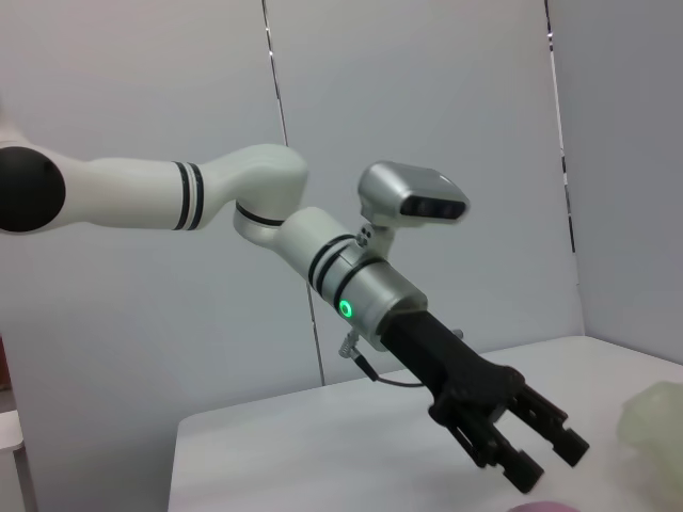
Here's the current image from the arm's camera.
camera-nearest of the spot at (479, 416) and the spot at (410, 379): The spot at (479, 416)
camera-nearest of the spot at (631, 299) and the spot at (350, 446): The spot at (350, 446)
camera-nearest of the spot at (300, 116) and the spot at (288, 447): The spot at (288, 447)
